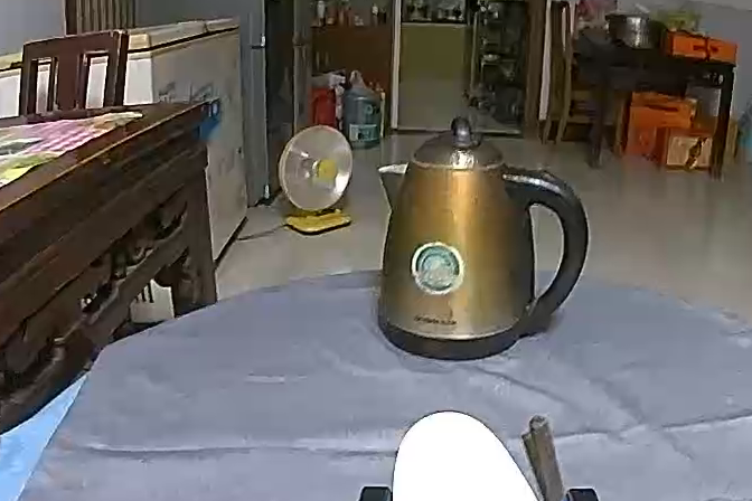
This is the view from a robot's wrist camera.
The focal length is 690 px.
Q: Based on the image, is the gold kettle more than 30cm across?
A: no
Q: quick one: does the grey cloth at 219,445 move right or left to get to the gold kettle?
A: right
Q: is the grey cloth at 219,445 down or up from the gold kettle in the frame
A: down
